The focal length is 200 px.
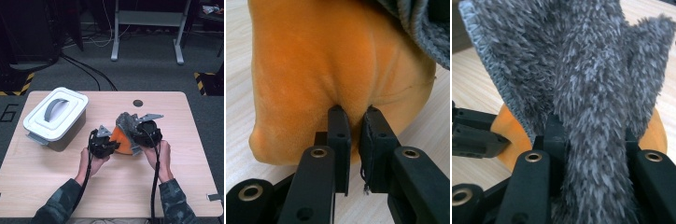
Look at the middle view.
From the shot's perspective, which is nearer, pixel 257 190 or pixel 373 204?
pixel 257 190

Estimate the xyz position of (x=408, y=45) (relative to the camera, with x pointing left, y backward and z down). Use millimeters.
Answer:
(-38, -110, -36)

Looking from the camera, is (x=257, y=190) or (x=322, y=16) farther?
(x=322, y=16)

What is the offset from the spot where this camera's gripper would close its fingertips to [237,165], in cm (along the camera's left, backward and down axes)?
(8.5, -3.9, 3.4)

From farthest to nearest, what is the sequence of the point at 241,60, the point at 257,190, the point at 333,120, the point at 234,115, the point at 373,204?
the point at 241,60
the point at 234,115
the point at 373,204
the point at 333,120
the point at 257,190

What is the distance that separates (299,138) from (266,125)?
0.02m

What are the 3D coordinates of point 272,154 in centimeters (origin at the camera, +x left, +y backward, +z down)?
(3.6, -11.0, 2.3)

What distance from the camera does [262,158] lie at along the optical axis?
114 millimetres

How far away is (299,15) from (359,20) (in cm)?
2.9

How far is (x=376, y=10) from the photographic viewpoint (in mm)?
93

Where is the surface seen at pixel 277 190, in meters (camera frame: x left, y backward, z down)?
(0.019, -0.063, 0.025)

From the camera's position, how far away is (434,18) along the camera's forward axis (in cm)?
9.1

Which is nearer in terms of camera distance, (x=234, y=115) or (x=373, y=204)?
(x=373, y=204)

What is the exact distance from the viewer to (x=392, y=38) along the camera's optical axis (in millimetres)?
101

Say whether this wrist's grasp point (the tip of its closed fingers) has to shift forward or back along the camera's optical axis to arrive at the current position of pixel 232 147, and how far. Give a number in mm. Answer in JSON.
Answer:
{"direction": "forward", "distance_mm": 47}

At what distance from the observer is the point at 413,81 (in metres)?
0.12

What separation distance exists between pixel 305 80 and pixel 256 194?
0.05 metres

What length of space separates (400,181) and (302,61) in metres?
0.06

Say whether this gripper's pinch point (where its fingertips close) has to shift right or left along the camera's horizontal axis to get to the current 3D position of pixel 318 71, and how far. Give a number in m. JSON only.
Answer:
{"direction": "left", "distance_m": 0.018}

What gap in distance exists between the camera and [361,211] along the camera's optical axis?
0.484 feet

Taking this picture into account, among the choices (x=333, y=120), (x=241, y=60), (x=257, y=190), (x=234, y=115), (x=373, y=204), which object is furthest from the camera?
(x=241, y=60)

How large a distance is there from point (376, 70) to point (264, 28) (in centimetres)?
5.3

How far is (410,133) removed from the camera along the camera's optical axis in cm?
19.5

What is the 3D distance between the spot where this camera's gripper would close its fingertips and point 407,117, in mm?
50

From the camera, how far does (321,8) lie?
9.6cm

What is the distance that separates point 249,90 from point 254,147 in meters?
0.10

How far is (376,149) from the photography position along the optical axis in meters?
0.08
